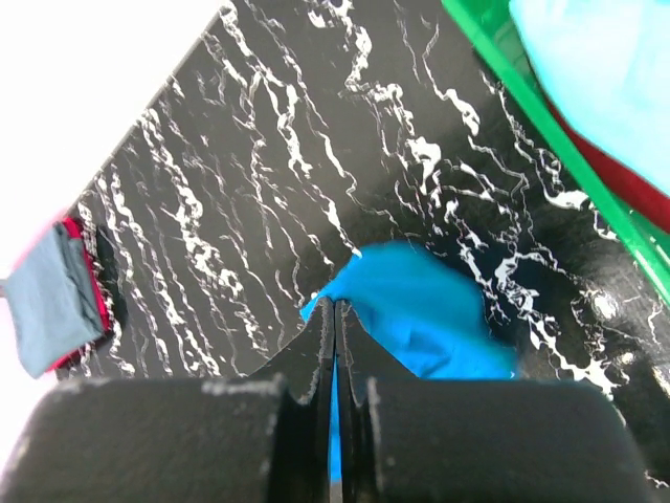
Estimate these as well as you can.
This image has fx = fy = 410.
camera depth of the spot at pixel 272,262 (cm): 52.4
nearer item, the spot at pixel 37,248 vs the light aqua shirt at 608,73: light aqua shirt at 608,73
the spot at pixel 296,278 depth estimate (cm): 50.4
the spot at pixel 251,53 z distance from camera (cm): 53.4
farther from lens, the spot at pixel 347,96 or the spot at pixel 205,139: spot at pixel 205,139
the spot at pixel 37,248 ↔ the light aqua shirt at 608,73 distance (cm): 88.9
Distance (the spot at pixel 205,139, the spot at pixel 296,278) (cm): 25.0
